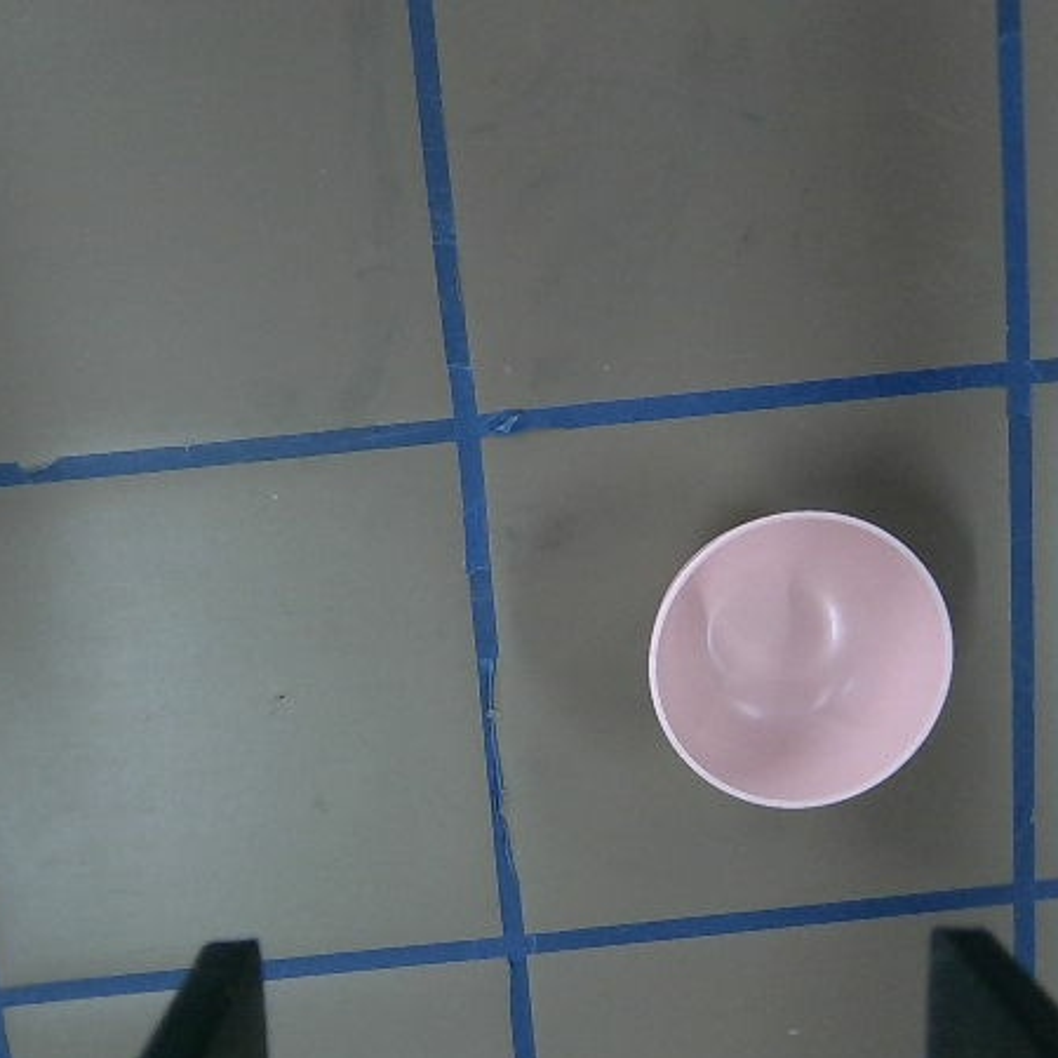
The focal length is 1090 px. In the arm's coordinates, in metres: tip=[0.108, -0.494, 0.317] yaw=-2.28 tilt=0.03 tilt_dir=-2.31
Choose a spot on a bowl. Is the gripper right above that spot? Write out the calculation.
Bowl: at (802, 659)
Spot straight below the gripper: (522, 624)
Offset right in the picture: about 0.122 m
Offset up in the picture: about -0.018 m
Picture right, in the arm's axes = (cos(yaw), sin(yaw)) = (cos(-2.28), sin(-2.28)) = (-0.651, -0.759)
Picture up, in the arm's axes = (-sin(yaw), cos(yaw)) = (0.759, -0.651)
Move = offset right * picture right + offset up * picture up = 0.122 * (-0.651, -0.759) + (-0.018) * (0.759, -0.651) = (-0.093, -0.081) m
Target = tip + move = (0.108, -0.494) + (-0.093, -0.081) = (0.015, -0.575) m
Distance to move = sqrt((-0.093)^2 + (-0.081)^2) = 0.123 m
Lined up (within 0.02 m)? 0.123 >= 0.02, so no
